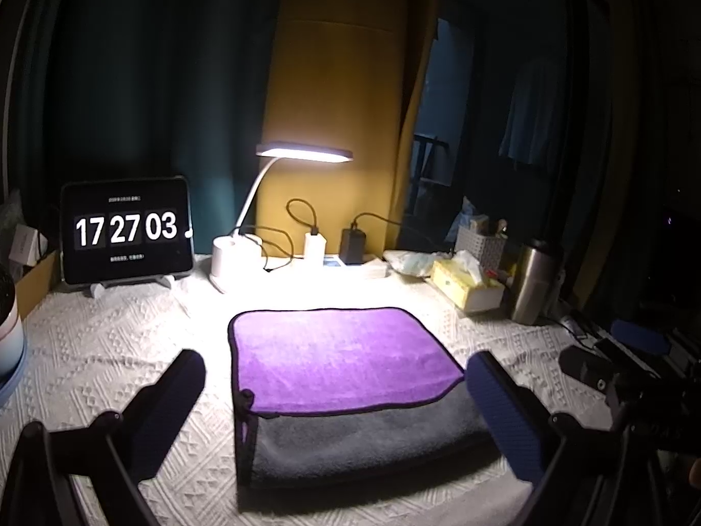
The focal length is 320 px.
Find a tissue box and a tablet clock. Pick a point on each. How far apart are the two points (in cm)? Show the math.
Tissue box: at (473, 297), depth ≈ 51.9 cm
Tablet clock: at (128, 228), depth ≈ 46.9 cm
Offset across the image ≈ 62.3 cm
Depth offset = 51.9 − 46.9 = 5.0 cm
Total distance = √(offset across the image² + depth offset²) = √(62.3² + 5.0²) = 62.5 cm
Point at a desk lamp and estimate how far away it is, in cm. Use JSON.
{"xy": [236, 256], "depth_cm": 53.8}
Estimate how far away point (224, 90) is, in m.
0.493
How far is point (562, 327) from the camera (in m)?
0.529
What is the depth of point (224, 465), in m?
0.233
